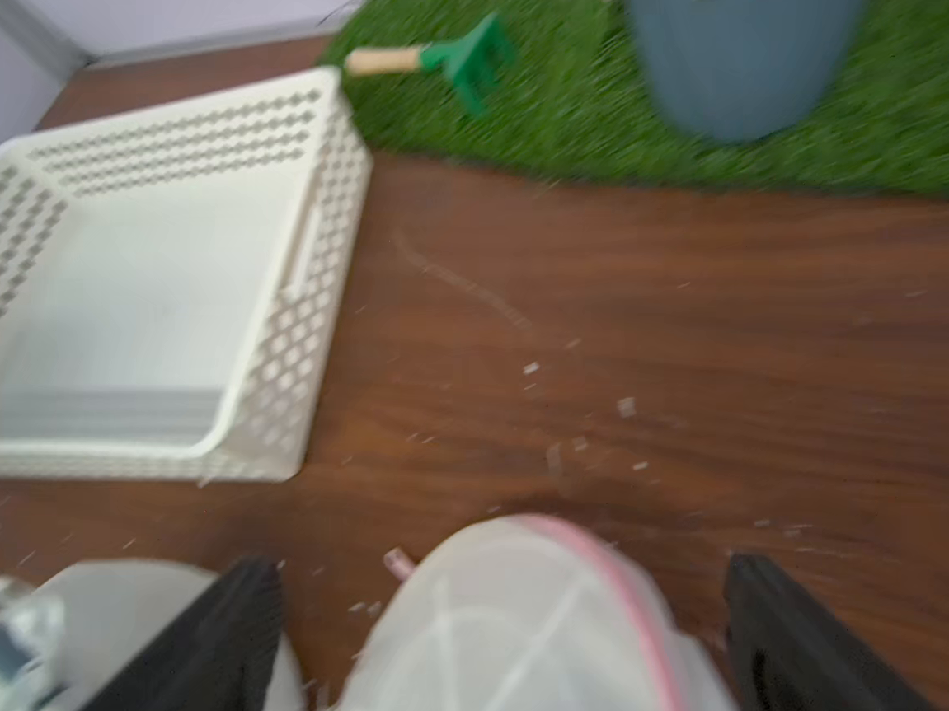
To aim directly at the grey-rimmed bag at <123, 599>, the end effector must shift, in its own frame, down.
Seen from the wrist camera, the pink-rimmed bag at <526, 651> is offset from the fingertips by 1.7 centimetres to the right.
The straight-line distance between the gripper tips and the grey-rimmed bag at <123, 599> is 20.4 centimetres.
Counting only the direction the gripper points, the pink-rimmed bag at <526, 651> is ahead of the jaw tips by 6.9 centimetres.
